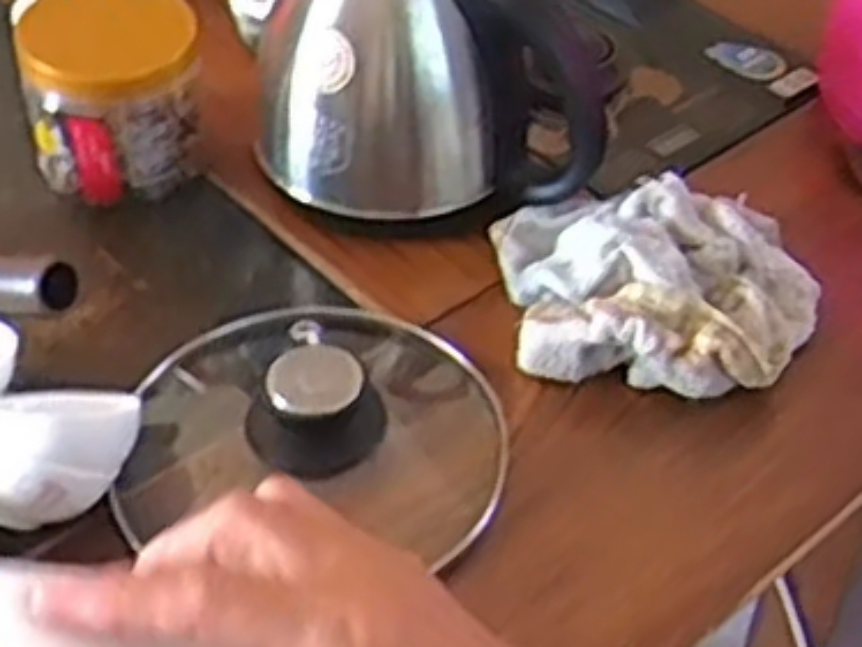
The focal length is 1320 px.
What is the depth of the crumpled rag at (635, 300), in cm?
62.9
